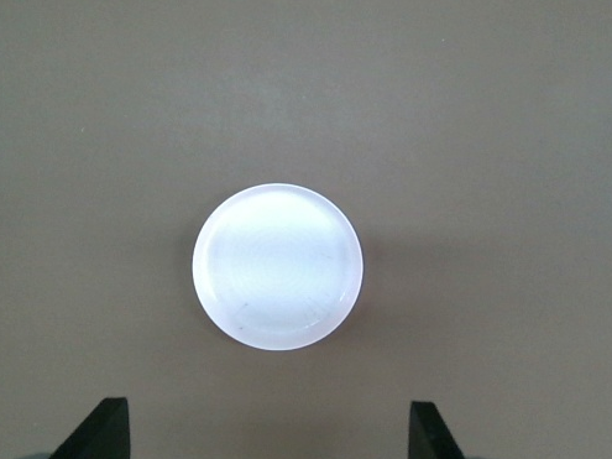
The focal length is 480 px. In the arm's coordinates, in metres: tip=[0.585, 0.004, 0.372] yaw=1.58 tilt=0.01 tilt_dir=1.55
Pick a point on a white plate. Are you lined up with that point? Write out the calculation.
White plate: pixel (278, 254)
Where the gripper would land: (288, 253)
Error right in the picture ~ -0.011 m
Error up in the picture ~ -0.001 m
Picture right, in the arm's axes = (cos(yaw), sin(yaw)) = (cos(1.58), sin(1.58)) = (-0.009, 1.000)
Picture up, in the arm's axes = (-sin(yaw), cos(yaw)) = (-1.000, -0.009)
Move = error right * picture right + error up * picture up = -0.011 * (-0.009, 1.000) + (-0.001) * (-1.000, -0.009) = (0.001, -0.011) m
New position = tip + move = (0.585, 0.004) + (0.001, -0.011) = (0.586, -0.007) m
Distance to move = sqrt(0.001**2 + (-0.011)**2) = 0.011 m
Lined up (within 0.02 m)? 0.011 < 0.02, so yes
